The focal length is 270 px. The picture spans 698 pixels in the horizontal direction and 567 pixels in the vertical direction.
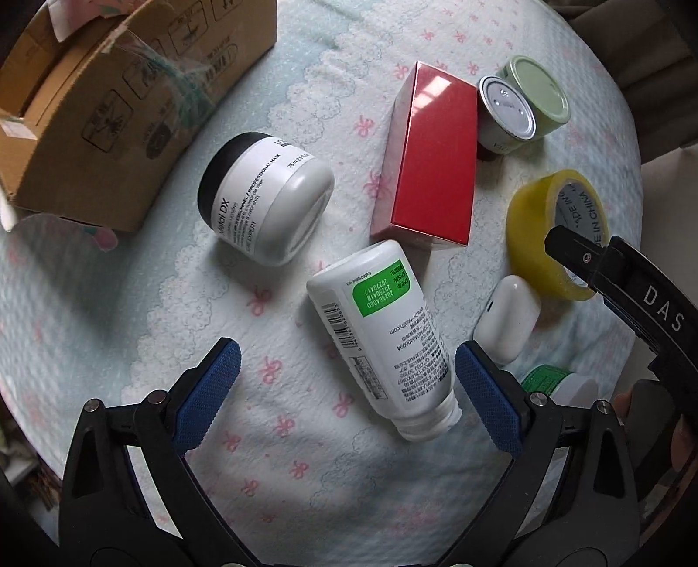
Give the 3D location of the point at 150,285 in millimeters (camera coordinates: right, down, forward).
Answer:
(-114, 10, 123)

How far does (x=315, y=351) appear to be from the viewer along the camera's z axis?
139 mm

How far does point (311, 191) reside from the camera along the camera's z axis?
102mm

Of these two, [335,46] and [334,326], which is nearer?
[334,326]

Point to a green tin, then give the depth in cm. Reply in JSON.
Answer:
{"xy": [539, 90], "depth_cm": 13.3}

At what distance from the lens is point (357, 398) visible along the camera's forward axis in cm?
14.1

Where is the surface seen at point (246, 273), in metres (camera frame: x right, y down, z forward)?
(-0.055, 0.003, 0.135)

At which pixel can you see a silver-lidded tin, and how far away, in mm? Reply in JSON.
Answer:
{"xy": [506, 113], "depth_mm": 127}

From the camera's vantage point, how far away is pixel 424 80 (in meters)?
0.12

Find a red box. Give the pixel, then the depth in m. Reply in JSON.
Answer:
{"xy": [431, 152], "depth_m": 0.114}

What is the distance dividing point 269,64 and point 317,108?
0.05 metres

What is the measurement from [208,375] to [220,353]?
0.55 inches

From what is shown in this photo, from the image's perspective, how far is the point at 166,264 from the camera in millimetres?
126

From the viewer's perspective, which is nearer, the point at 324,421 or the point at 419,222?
the point at 419,222

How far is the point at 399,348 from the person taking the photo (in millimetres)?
106

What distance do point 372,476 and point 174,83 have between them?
253 millimetres

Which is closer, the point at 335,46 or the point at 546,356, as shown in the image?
the point at 335,46

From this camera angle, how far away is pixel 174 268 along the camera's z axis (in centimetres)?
12.7

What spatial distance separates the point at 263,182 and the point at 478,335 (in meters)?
0.15

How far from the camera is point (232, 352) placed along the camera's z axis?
107mm

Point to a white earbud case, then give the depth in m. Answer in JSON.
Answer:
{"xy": [506, 318], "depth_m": 0.148}

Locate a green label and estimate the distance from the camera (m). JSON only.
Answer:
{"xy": [384, 289], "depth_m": 0.103}

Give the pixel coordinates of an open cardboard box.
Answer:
(108, 109)
